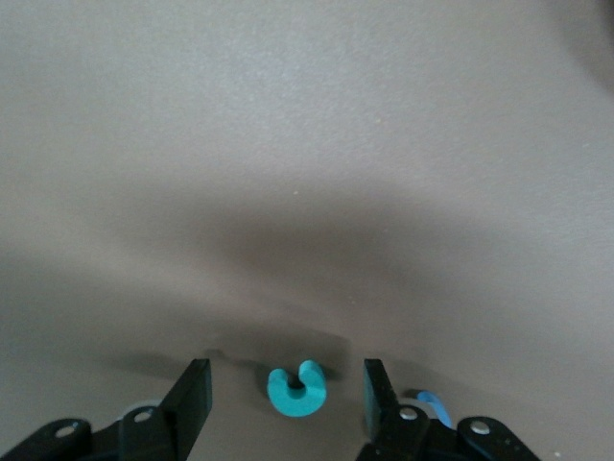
A string stretched from the point at (95, 424) to the blue scrap near (434, 403) would measure sixteen centimetres.
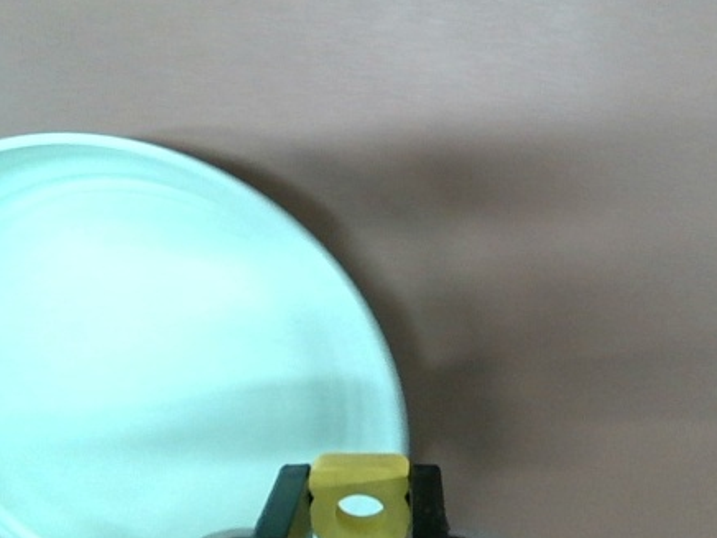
A string stretched from the pale green plate near (83, 354) to the point at (505, 277) would measure fifteen centimetres.
